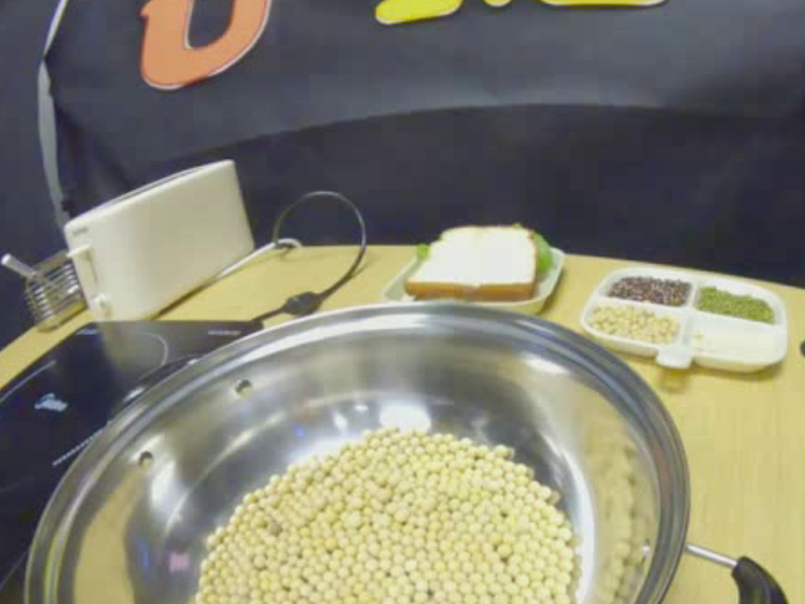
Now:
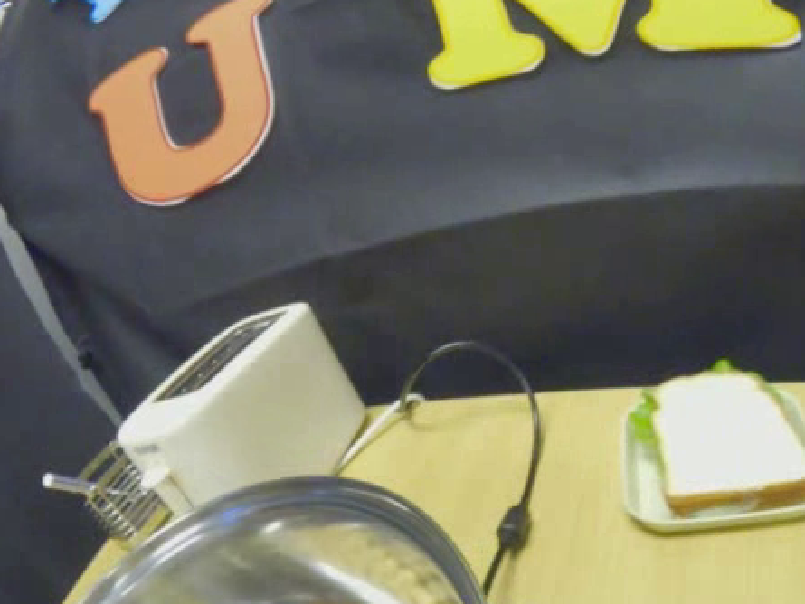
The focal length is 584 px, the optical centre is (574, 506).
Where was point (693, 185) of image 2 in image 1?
[545, 101]
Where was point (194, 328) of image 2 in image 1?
[151, 176]
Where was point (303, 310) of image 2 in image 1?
[227, 164]
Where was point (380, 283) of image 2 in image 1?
[297, 156]
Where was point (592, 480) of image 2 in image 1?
[377, 286]
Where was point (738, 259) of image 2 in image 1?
[571, 163]
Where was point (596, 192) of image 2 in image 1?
[469, 102]
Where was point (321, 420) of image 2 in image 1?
[213, 244]
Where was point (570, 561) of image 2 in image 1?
hidden
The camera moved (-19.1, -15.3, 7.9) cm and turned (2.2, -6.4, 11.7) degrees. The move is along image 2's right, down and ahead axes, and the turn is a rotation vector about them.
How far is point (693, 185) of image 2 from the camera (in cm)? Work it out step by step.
In image 1: (545, 101)
Lens distortion: too large to triangulate
Depth ≈ 46.7 cm
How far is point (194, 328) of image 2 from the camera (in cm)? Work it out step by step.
In image 1: (151, 176)
Lens distortion: too large to triangulate
Depth ≈ 61.9 cm
